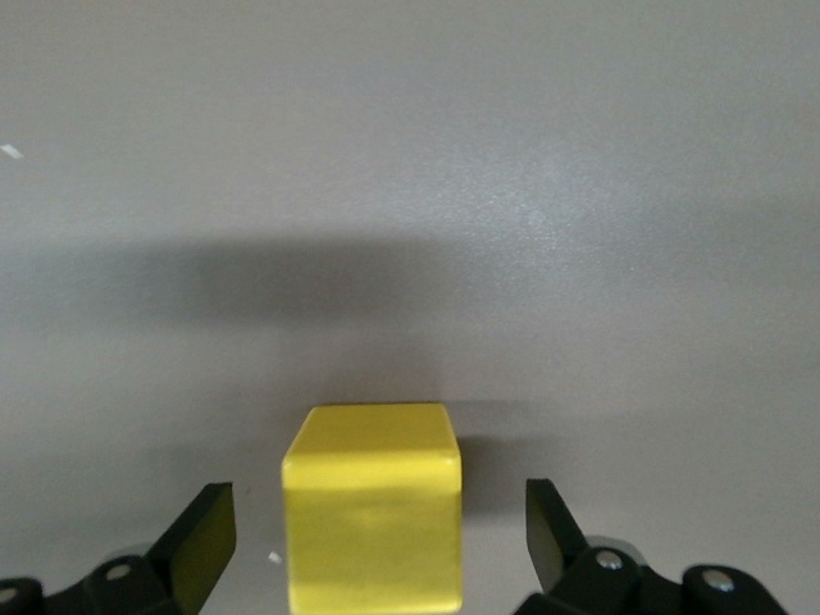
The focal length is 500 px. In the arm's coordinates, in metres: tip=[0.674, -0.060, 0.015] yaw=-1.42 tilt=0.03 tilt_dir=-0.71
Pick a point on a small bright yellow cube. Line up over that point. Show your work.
Small bright yellow cube: at (373, 518)
Spot straight below the gripper: (380, 489)
Gap right in the picture: about -0.001 m
Gap up in the picture: about 0.004 m
Picture right, in the arm's axes = (cos(yaw), sin(yaw)) = (cos(-1.42), sin(-1.42)) = (0.150, -0.989)
Picture up, in the arm's axes = (-sin(yaw), cos(yaw)) = (0.989, 0.150)
Move = gap right * picture right + gap up * picture up = -0.001 * (0.150, -0.989) + 0.004 * (0.989, 0.150) = (0.004, 0.002) m
New position = tip + move = (0.674, -0.060) + (0.004, 0.002) = (0.678, -0.058) m
Length of the move = sqrt(0.004^2 + 0.002^2) = 0.004 m
Lined up already (within 0.02 m)? 0.004 < 0.02, so yes
